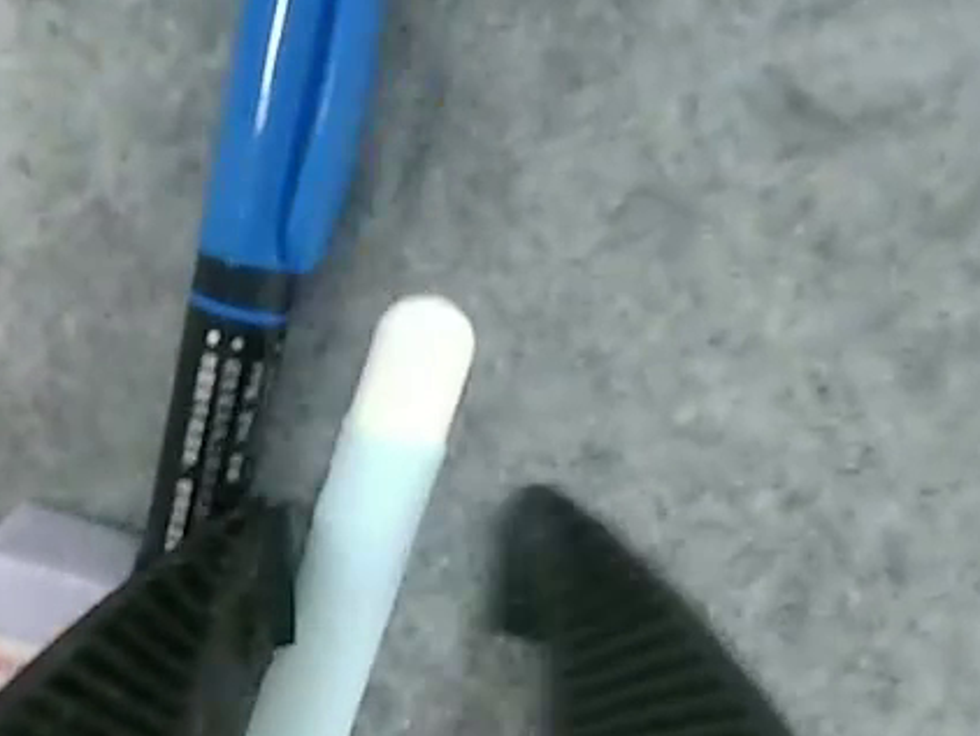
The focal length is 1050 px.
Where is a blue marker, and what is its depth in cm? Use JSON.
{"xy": [303, 80], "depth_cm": 10.0}
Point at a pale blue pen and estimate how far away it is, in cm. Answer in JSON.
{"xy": [368, 544], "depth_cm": 11.9}
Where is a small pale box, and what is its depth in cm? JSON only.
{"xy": [12, 604], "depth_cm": 11.0}
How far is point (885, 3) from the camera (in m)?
0.107
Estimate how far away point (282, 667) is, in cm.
12.4
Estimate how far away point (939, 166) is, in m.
0.112
